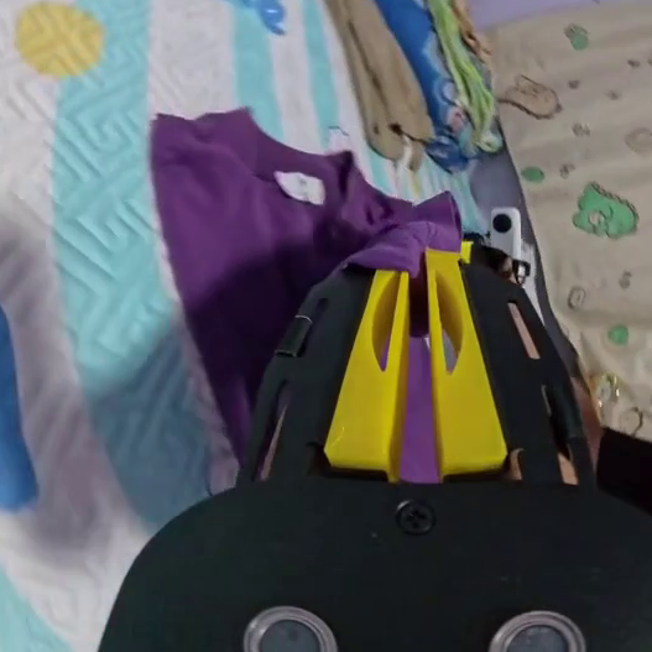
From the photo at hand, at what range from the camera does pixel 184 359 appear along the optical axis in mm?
187

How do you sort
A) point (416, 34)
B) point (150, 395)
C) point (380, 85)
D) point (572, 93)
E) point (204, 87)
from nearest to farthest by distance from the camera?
point (150, 395) < point (204, 87) < point (380, 85) < point (416, 34) < point (572, 93)

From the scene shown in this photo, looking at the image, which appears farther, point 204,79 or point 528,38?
point 528,38

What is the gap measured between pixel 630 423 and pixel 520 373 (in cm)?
148.9

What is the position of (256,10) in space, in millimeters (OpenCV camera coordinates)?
(-96, -305, 261)

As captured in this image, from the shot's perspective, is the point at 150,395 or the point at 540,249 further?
the point at 540,249

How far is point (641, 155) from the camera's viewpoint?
2.323ft

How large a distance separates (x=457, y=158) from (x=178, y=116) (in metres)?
0.947

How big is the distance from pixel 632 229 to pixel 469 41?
834mm

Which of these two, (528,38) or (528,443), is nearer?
(528,443)

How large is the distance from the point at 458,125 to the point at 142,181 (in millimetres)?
768

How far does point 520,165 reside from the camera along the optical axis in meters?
0.921

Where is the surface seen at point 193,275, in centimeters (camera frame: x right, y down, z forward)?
(-7.6, -2.6, 19.5)

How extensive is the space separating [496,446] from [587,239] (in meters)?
1.217

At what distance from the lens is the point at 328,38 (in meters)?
0.384

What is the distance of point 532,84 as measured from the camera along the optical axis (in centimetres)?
86.2

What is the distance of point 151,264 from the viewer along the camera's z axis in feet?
0.576

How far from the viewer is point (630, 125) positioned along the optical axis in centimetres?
70.0

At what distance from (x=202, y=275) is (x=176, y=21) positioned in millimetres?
189

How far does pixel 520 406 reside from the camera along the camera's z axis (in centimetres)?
6.8

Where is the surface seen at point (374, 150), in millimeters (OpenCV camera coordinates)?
(65, -267, 484)

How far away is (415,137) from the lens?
55.0 centimetres

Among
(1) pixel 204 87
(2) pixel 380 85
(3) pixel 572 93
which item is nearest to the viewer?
(1) pixel 204 87
